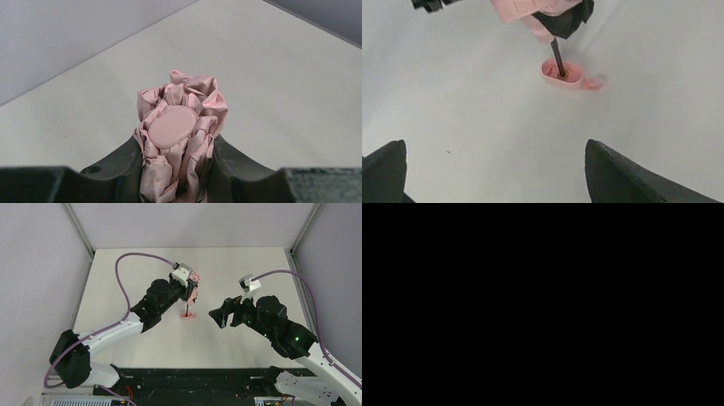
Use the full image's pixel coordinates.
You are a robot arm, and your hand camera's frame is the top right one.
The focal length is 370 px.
sideways move needed to align with the small pink handle seen at 593,83 (centimeters)? Use a full sentence.
=> Compared with the fingertips, the small pink handle seen at 593,83 sits off to the side by 12.0 cm to the right.
What is the forward (approach-axis) distance from the jaw tips to the small pink handle seen at 593,83 (centimeters)? Use a full sentence.
=> Depth-wise, along the approach, the small pink handle seen at 593,83 lies in front of the fingers by 22.6 cm.
